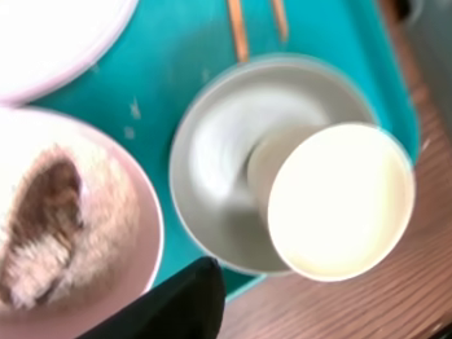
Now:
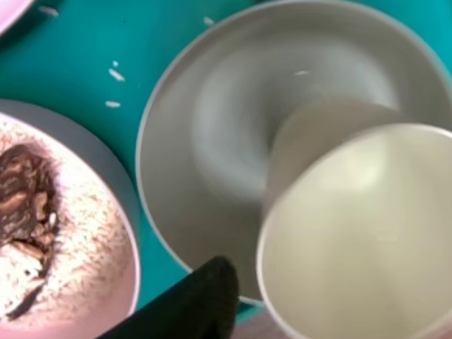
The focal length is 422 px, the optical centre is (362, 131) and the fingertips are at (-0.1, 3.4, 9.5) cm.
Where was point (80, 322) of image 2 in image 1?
[90, 309]
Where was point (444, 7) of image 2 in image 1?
[364, 71]
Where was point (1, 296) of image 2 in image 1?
[35, 282]
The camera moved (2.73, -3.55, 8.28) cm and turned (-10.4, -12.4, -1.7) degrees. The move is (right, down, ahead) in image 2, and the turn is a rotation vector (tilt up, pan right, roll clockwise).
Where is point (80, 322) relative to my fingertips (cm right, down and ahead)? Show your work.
Same point in image 1: (90, 309)
Lens distortion: small
With the camera's turn undone = (90, 309) rotated by (10.4, 12.4, 1.7) degrees = (212, 206)
Parallax in x = 212 - 80 = 132 px
Pixels from centre = 212 - 362 = -150 px
Depth = (focal length * move right - pixels from centre * move ahead) / parallax = (422 * 2.73 - (-150) * 8.28) / 132 = (1152.06 - (-1242)) / 132 = 2394.06 / 132 = 18.1 cm
Right of the camera ~ -12.3 cm
Down from the camera ~ 8.3 cm
Offset = (right, down, depth) - fingertips = (-12.3, 8.3, 18.1) - (-0.1, 3.4, 9.5) = (-12.2, 4.9, 8.6) cm
Between the fingers? no
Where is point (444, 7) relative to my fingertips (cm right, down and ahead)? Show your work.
Same point in image 1: (364, 71)
Lens distortion: small, but the shift is too small to rely on once the turn is undone
Estimated depth ~ 19.5 cm
Right of the camera = (x - centre x) * depth / focal length = (444 - 362) * 19.5 / 422 = 3.8 cm
Down from the camera = (y - centre y) * depth / focal length = (7 - 131) * 19.5 / 422 = -5.7 cm
Offset = (right, down, depth) - fingertips = (3.8, -5.7, 19.5) - (-0.1, 3.4, 9.5) = (3.9, -9.1, 10.0) cm
Between the fingers? no
